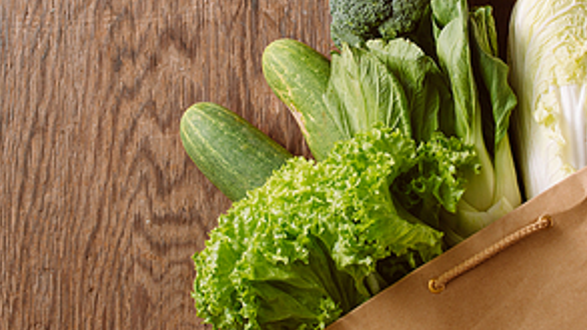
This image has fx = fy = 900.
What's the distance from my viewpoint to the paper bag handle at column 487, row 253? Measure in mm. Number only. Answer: 535
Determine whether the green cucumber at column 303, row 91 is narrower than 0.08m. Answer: yes
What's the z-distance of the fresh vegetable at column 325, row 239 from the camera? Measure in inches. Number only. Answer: 21.0
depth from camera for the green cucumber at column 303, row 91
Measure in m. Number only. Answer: 0.648
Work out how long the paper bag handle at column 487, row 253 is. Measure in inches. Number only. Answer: 3.3
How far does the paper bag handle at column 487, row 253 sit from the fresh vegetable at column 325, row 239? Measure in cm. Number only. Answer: 9.7
